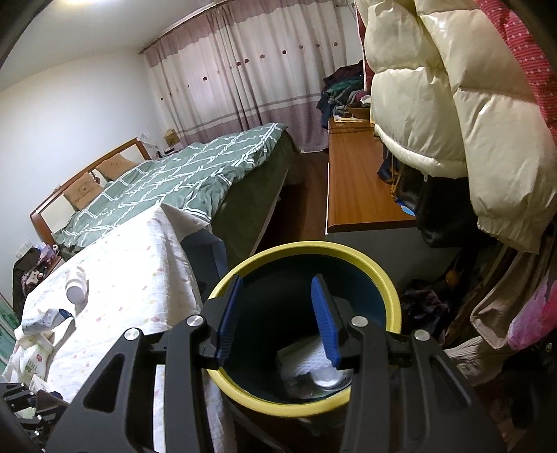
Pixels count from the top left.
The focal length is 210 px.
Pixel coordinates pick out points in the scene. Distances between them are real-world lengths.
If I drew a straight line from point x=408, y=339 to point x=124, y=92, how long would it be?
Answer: The real-world distance between point x=408, y=339 and point x=124, y=92 is approximately 144.3 inches.
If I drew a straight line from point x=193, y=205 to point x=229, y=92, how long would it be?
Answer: The real-world distance between point x=193, y=205 and point x=229, y=92 is approximately 95.3 inches.
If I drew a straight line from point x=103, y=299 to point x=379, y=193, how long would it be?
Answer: The real-world distance between point x=103, y=299 and point x=379, y=193 is approximately 27.7 inches.
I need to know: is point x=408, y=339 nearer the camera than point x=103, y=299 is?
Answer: yes
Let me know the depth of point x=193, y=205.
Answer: The distance between the lens and point x=193, y=205 is 31.7 inches.
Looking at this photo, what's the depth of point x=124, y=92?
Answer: From the viewpoint of this photo, point x=124, y=92 is 81.2 inches away.
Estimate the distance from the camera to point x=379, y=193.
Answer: Looking through the camera, point x=379, y=193 is about 22.8 inches away.
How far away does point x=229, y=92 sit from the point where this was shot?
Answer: Along the camera's viewing axis, point x=229, y=92 is 96.4 inches out.
